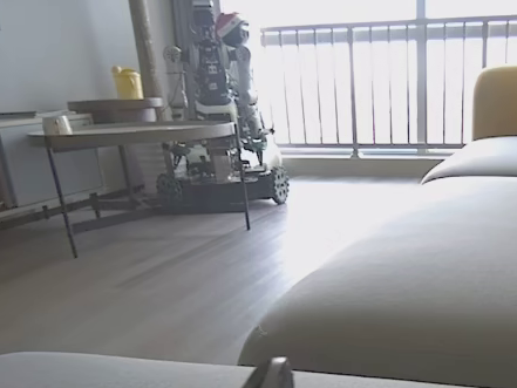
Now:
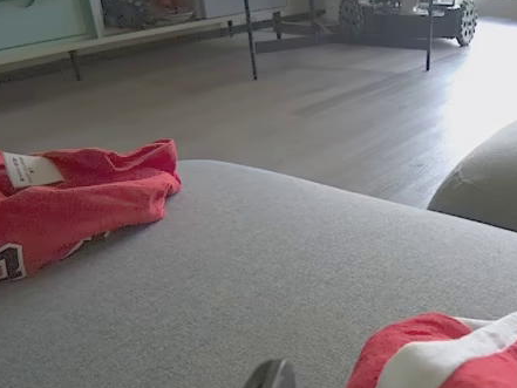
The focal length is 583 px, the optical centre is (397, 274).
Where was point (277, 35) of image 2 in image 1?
[95, 214]
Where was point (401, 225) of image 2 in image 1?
[197, 384]
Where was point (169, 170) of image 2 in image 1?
out of view
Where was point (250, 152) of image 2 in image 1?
[72, 334]
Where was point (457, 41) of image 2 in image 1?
[274, 200]
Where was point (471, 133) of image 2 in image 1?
[295, 283]
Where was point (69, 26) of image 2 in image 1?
out of view
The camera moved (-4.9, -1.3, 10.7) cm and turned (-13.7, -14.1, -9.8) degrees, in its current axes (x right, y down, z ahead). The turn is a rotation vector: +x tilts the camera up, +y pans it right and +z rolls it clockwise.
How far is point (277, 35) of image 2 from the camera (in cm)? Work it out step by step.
Match in image 1: (95, 214)
Lens distortion: small
Without the rotation = (95, 214) rotated by (13.7, 14.1, 9.8) degrees = (272, 40)
Shift in x = 272 - 277 = -5 px, too small to triangulate
Estimated depth ≈ 257.6 cm
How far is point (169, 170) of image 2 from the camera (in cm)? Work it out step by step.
Match in image 1: out of view, so can't triangulate
Estimated depth ≈ 43.6 cm
